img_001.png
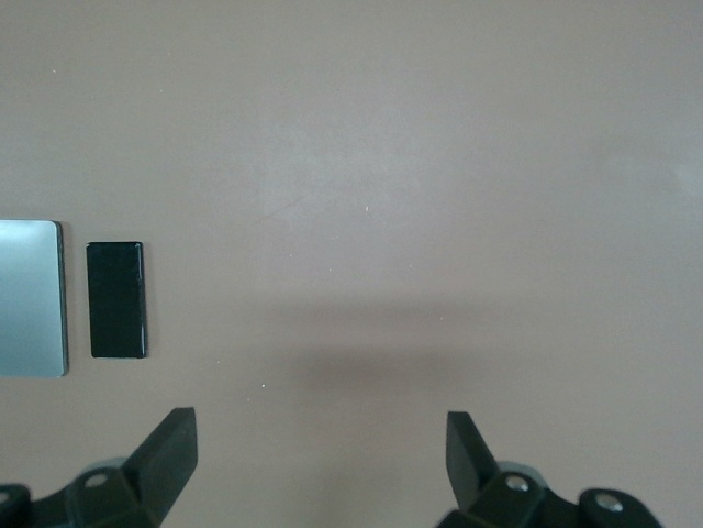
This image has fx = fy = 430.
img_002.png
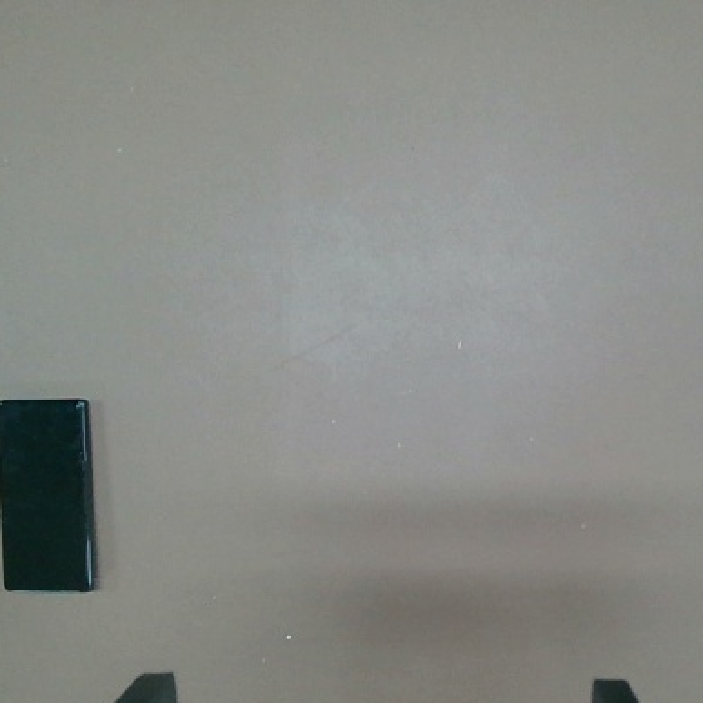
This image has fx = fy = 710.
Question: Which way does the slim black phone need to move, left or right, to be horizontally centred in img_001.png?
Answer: right

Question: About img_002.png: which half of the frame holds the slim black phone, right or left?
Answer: left

